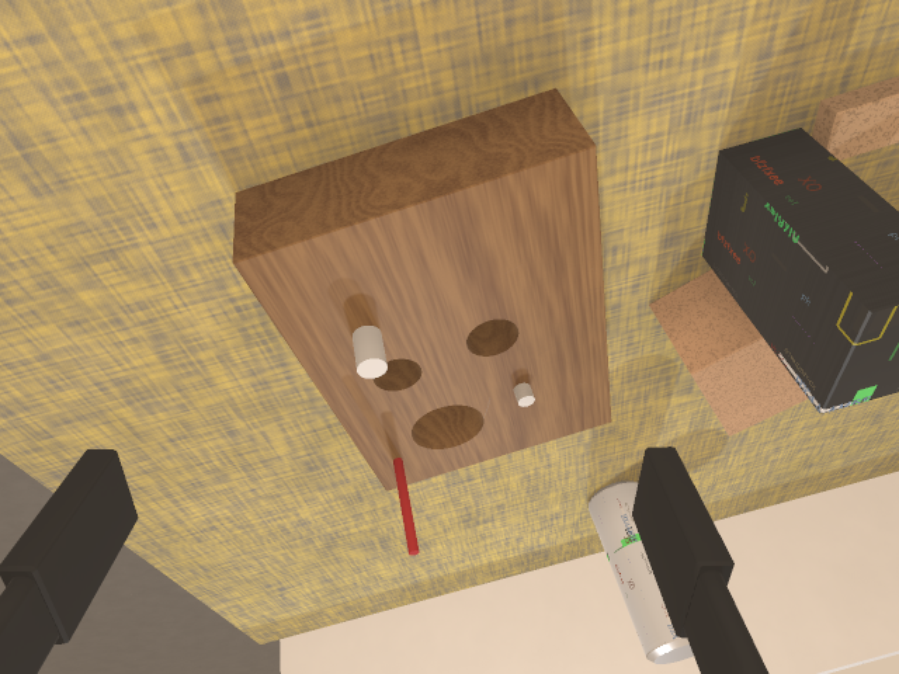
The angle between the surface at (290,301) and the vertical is 90°.
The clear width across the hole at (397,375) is 0.024 meters.
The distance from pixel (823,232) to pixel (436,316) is 0.164 meters.
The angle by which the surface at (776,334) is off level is 90°.
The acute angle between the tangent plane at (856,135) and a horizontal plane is 0°.
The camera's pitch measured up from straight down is 48°.
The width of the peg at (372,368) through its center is 0.013 meters.
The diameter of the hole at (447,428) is 0.041 meters.
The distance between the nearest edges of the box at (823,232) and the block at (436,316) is 0.073 meters.
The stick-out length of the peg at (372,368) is 0.019 meters.
